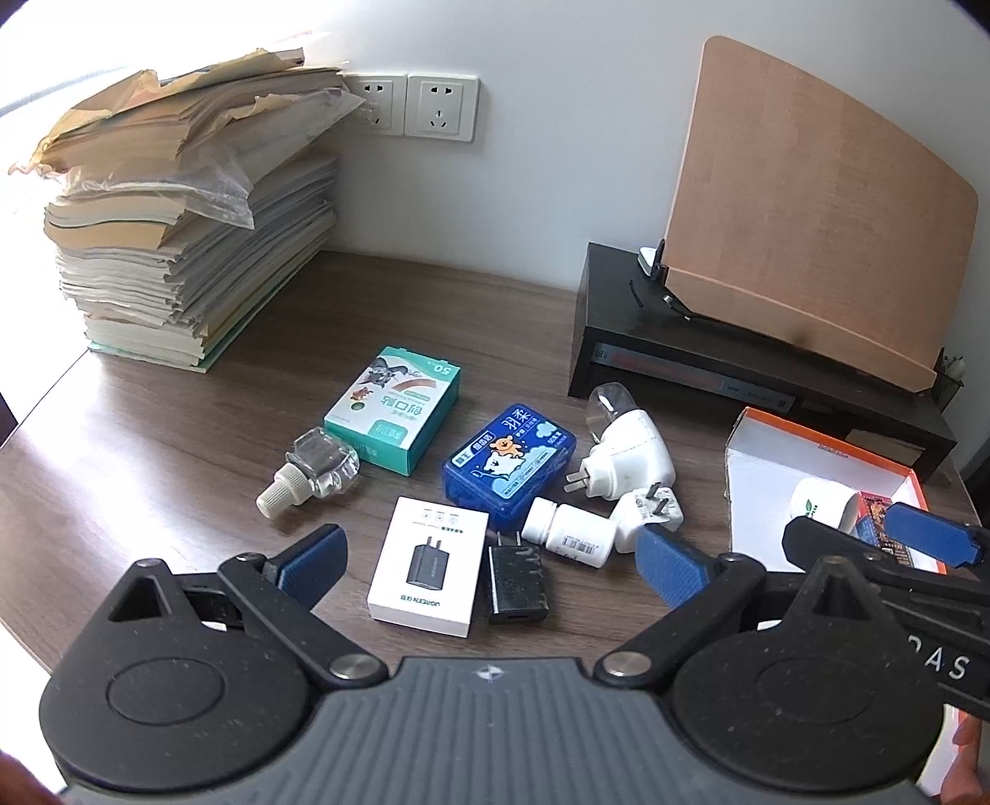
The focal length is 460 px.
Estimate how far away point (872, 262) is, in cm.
33.2
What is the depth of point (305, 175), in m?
0.439
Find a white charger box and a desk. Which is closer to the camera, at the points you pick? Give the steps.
White charger box: at (427, 567), depth ≈ 25.2 cm
Desk: at (186, 434), depth ≈ 32.8 cm
Comparison: 25.2 < 32.8
Closer: white charger box
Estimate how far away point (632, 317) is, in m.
0.383
